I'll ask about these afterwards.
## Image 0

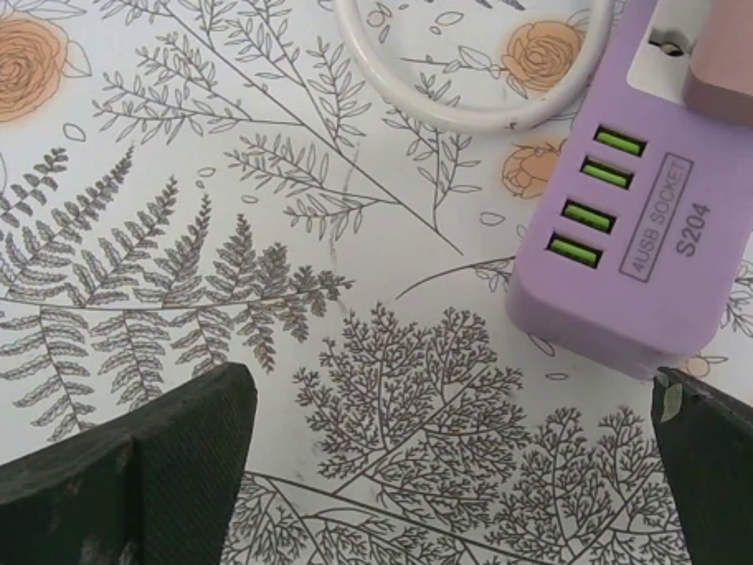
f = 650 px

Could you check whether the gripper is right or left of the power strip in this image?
left
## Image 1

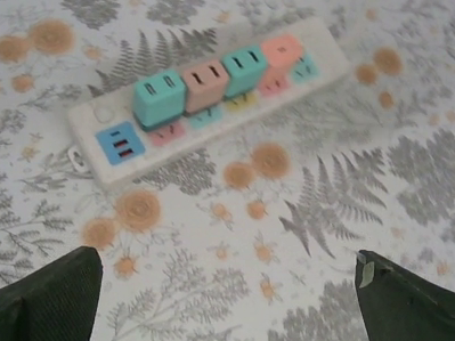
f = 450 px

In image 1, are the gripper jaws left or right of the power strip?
right
